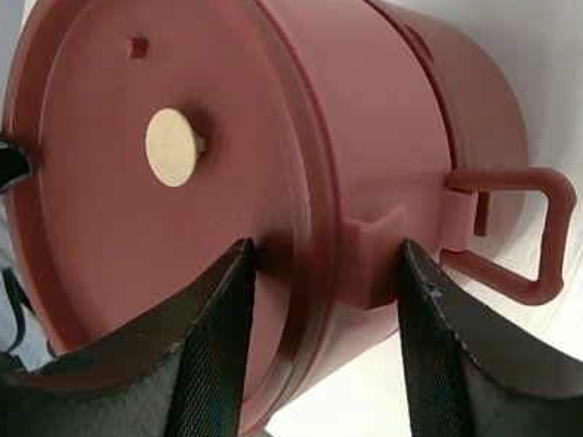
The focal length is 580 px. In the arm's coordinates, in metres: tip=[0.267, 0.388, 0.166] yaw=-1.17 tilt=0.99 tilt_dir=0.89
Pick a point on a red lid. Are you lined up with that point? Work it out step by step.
Red lid: at (142, 30)
Spot straight below the gripper: (324, 246)
Offset right in the image ≈ -0.057 m
Offset up in the image ≈ 0.059 m
Image right, in the arm's axes = (cos(yaw), sin(yaw)) = (cos(-1.17), sin(-1.17)) = (0.390, -0.921)
Image up, in the arm's axes = (-sin(yaw), cos(yaw)) = (0.921, 0.390)
Move = offset right × image right + offset up × image up = -0.057 × (0.390, -0.921) + 0.059 × (0.921, 0.390) = (0.032, 0.076) m
Target = tip + move = (0.267, 0.388) + (0.032, 0.076) = (0.299, 0.464) m
Length of the move = √(0.032² + 0.076²) = 0.082 m
Lined up (within 0.02 m)? 0.082 ≥ 0.02, so no
